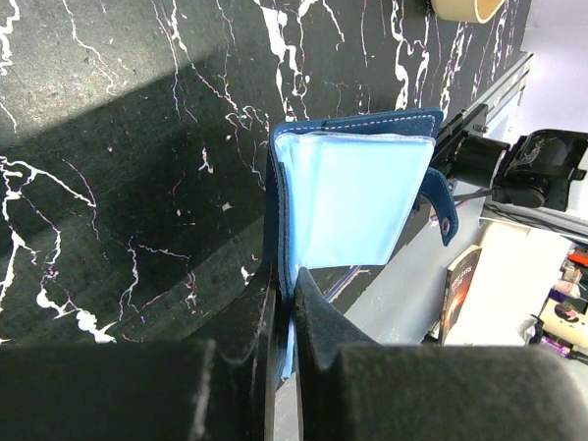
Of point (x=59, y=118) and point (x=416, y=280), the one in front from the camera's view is point (x=59, y=118).
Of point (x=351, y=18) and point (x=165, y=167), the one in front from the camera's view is point (x=165, y=167).
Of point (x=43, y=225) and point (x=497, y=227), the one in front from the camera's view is point (x=43, y=225).
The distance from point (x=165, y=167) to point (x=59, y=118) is 5 cm.
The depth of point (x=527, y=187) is 43 cm.
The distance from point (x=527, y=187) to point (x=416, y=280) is 23 cm.
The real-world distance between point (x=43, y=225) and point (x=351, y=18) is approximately 23 cm.
